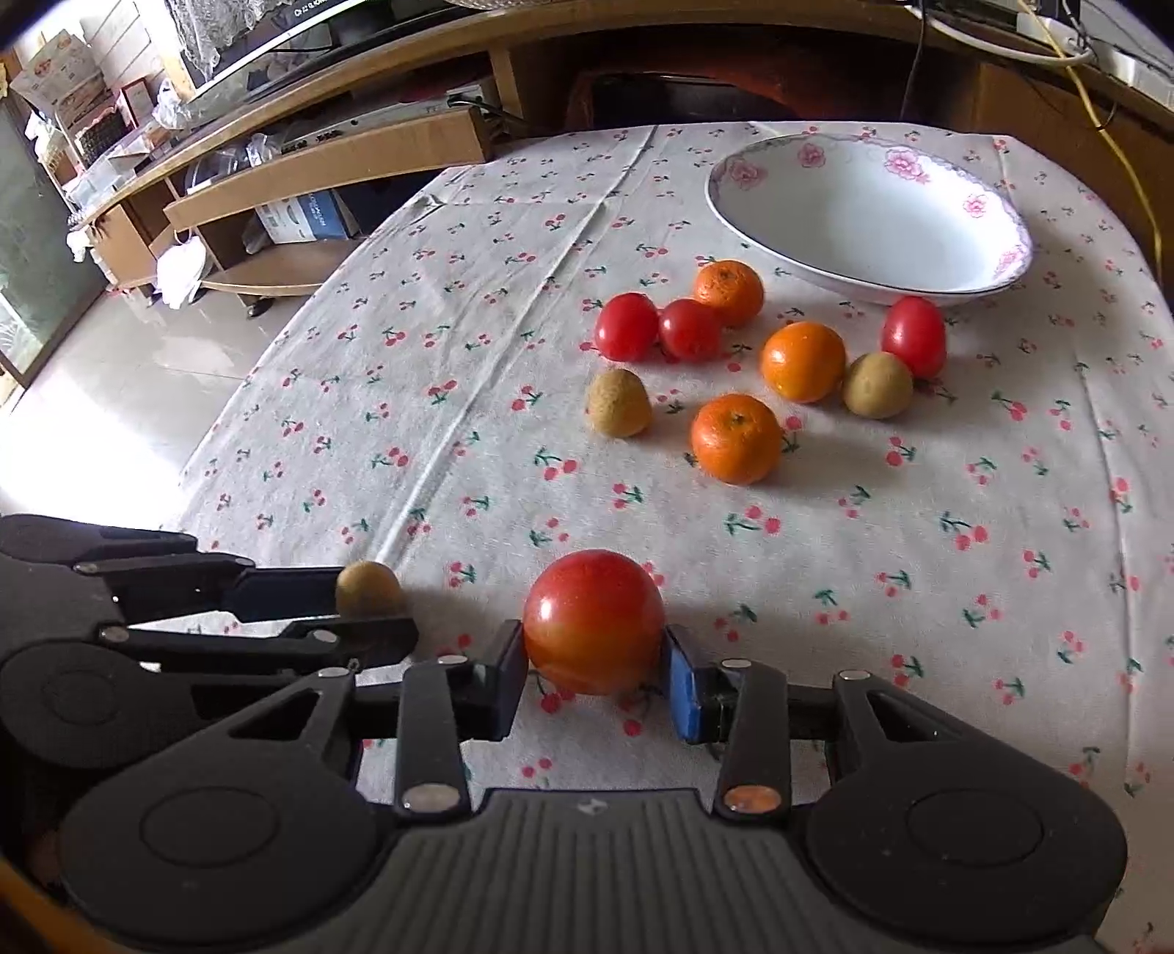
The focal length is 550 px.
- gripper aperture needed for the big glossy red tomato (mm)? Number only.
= 35
